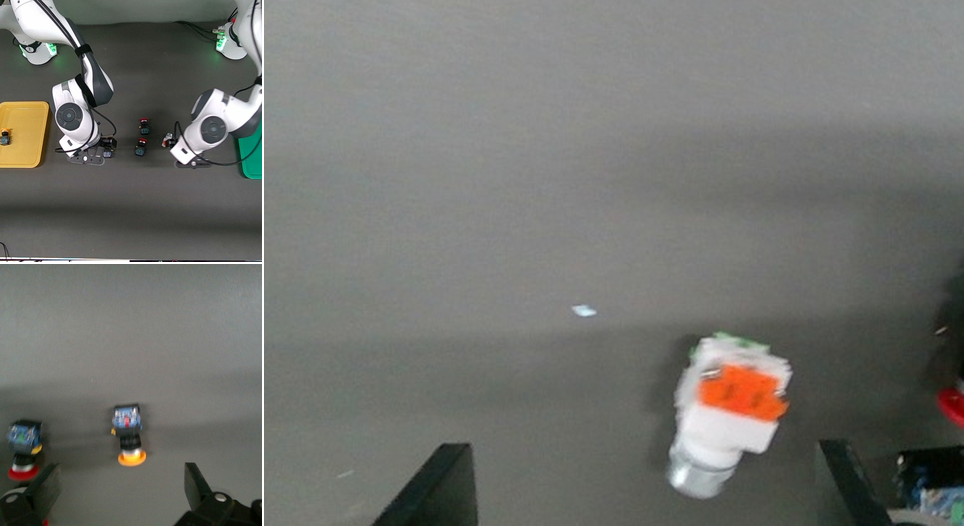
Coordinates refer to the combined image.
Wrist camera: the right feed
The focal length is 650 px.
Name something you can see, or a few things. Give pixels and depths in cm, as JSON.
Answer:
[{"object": "orange-faced white block", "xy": [729, 414], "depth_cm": 25.6}]

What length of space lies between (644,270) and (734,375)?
5.6cm

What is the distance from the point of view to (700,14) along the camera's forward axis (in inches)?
9.17

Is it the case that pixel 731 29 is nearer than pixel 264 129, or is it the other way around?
pixel 731 29

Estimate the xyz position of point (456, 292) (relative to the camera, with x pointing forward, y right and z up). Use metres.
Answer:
(0.275, -0.064, -0.012)

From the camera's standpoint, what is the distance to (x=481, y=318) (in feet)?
0.913

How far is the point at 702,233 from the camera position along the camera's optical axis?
0.262 m

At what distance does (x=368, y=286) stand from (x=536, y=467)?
109 millimetres

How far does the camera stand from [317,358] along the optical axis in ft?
0.943

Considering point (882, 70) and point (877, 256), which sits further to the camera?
point (877, 256)

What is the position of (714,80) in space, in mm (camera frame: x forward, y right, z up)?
(241, 38, 69)

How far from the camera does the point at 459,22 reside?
238 mm

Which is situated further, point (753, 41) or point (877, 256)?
point (877, 256)

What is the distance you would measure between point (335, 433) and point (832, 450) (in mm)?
235

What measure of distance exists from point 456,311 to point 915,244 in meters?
0.193

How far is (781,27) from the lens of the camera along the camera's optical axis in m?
0.233

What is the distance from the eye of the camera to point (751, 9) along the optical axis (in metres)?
0.231

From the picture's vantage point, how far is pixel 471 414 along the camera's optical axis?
11.58 inches
